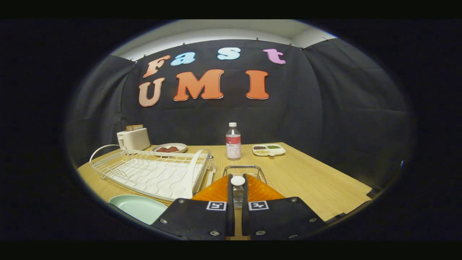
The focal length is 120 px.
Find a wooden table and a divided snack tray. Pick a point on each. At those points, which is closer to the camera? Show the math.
Wooden table: at (310, 180), depth ≈ 27.5 cm
Divided snack tray: at (269, 149), depth ≈ 56.7 cm
Depths: 27.5 < 56.7
Answer: wooden table
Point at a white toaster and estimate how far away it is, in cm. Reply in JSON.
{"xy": [133, 139], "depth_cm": 47.2}
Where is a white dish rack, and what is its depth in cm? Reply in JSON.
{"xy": [155, 172], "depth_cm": 32.3}
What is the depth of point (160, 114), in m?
0.732
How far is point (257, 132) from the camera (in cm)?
74.9
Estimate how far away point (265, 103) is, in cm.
71.6
